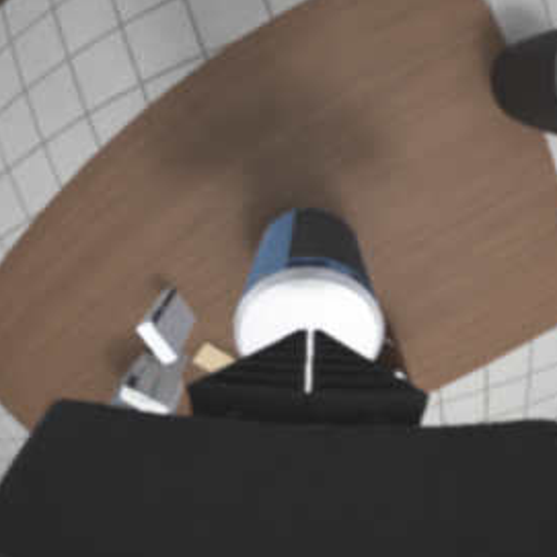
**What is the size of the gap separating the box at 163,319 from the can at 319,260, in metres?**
0.07m

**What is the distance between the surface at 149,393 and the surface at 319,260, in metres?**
0.18m

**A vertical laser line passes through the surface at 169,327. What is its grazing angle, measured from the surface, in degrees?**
1°

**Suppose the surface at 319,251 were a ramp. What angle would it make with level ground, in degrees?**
90°

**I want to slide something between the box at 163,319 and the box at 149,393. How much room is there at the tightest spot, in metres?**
0.03m

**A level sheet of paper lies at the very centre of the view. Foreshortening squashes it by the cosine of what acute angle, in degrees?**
26°

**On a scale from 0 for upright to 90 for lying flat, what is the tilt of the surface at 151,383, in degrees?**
0°

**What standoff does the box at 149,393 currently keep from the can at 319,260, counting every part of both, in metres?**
0.11m

